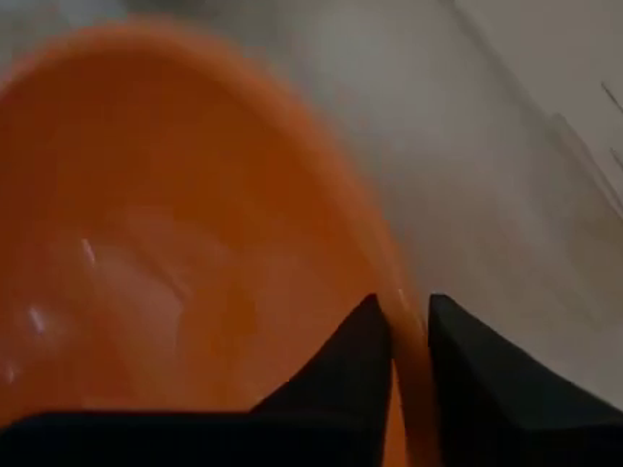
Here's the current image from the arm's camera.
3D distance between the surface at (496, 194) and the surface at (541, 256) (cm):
3
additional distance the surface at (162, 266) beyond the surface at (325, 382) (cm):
11
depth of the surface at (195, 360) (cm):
17
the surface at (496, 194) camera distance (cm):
17
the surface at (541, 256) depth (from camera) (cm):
17
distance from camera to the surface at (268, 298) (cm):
15
